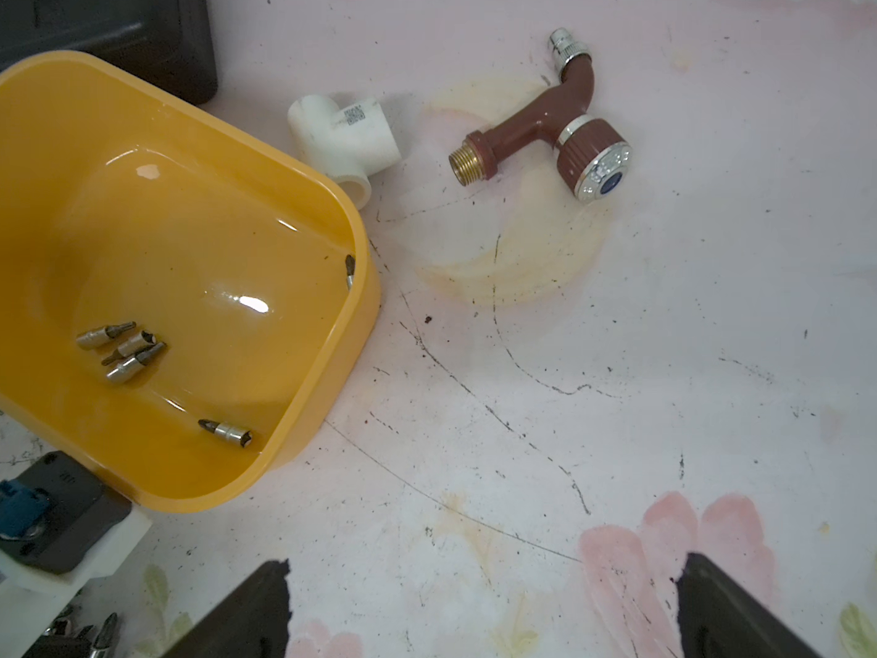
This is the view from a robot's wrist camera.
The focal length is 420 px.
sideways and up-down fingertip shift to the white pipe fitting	8 cm left / 8 cm up
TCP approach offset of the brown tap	21 cm
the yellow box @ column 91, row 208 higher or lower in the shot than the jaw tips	higher
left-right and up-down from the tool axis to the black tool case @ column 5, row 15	27 cm left / 14 cm up
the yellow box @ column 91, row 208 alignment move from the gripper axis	26 cm left / 4 cm up
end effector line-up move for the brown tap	4 cm right / 9 cm up
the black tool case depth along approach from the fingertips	22 cm
